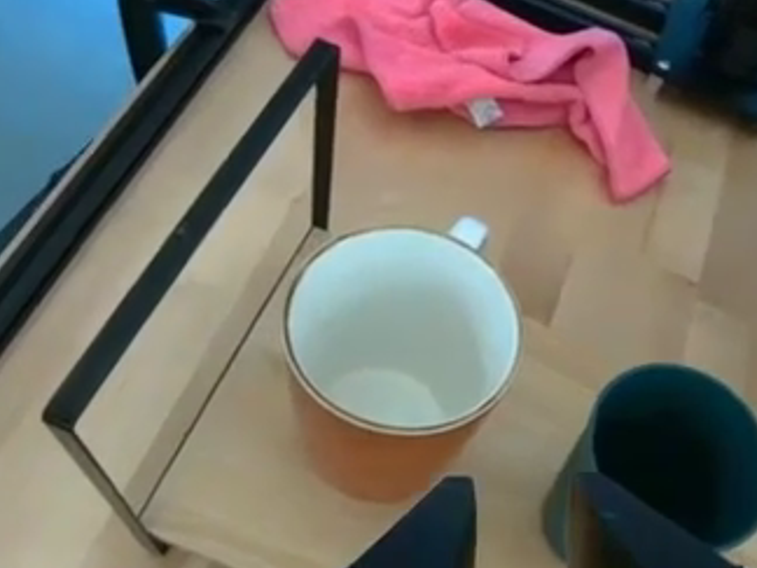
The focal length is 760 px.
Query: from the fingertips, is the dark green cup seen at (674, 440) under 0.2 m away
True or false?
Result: false
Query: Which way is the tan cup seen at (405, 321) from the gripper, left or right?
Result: To reach the tan cup seen at (405, 321), the hand has to go left.
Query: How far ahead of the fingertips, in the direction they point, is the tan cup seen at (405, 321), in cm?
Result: Along the gripper's pointing direction, the tan cup seen at (405, 321) lies ahead of the fingertips by 19 cm.
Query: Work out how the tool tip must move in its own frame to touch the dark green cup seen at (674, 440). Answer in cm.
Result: Using the gripper's own axes, the move from the fingertips to the dark green cup seen at (674, 440) is 9 cm to the right, 10 cm down and 23 cm forward.
